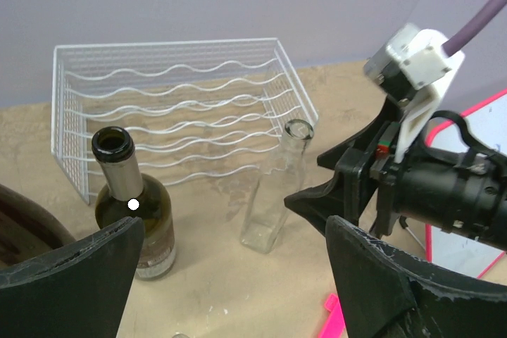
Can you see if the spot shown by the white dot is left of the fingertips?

Yes.

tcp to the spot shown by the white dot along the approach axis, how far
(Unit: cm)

Approximately 8.0 centimetres.

